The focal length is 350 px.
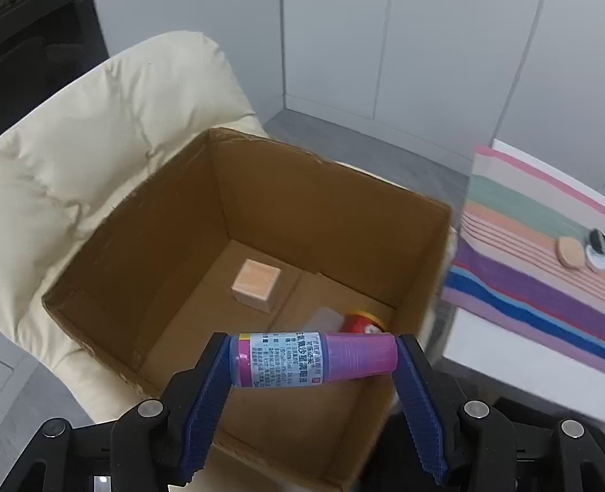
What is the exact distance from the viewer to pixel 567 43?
2.179 ft

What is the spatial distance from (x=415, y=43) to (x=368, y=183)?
0.93m

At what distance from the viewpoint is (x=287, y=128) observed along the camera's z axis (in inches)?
55.33

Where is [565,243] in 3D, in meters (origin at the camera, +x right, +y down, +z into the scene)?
(0.462, -0.008, 0.485)

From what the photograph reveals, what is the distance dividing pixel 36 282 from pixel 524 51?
1.26 meters

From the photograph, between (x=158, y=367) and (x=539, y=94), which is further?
(x=539, y=94)

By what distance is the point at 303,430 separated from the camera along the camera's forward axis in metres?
0.38

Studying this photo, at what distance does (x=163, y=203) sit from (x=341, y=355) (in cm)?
32.8

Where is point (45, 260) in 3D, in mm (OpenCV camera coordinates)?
(-315, 16, 341)

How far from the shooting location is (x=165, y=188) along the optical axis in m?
0.36

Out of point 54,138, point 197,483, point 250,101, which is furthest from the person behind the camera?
point 250,101

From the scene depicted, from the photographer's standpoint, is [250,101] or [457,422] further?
[250,101]

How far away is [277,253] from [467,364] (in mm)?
314

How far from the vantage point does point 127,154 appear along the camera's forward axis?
0.43 meters

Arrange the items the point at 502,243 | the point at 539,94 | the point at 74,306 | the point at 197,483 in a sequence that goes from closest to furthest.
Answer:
the point at 197,483, the point at 74,306, the point at 502,243, the point at 539,94

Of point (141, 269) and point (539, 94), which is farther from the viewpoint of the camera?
point (539, 94)

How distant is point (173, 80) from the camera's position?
435mm

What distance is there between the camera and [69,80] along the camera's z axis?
60.3cm

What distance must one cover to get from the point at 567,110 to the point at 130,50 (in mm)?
1182

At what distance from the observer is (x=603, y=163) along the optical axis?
83.5 cm

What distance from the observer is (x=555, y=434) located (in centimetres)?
6.0

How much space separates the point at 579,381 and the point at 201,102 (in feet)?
2.29

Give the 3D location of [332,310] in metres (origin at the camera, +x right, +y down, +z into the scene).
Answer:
(0.040, 0.084, 0.451)
